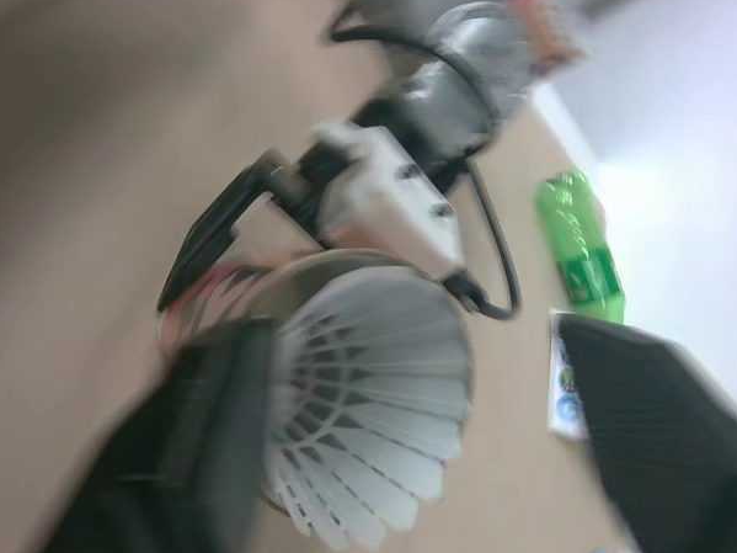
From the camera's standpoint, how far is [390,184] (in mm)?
151

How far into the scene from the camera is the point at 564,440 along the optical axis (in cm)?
49.1

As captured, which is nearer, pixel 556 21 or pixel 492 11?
pixel 492 11

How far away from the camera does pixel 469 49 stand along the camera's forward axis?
207 millimetres

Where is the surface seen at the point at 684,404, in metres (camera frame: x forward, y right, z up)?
(0.066, 0.044, -0.018)

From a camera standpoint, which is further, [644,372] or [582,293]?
[582,293]

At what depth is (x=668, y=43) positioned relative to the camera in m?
0.859

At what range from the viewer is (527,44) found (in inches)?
8.70

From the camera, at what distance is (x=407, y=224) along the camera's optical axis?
0.148 metres

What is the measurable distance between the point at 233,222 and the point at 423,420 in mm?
110

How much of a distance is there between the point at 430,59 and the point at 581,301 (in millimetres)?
459

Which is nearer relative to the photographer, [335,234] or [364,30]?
[335,234]

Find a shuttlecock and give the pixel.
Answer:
(369, 392)

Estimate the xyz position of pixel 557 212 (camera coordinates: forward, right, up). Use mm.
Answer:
(588, 230, 78)

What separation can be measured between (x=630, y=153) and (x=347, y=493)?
0.869 metres

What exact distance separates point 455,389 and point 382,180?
65 millimetres

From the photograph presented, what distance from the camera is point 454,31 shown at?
0.688 ft

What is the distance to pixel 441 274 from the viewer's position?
6.22 inches
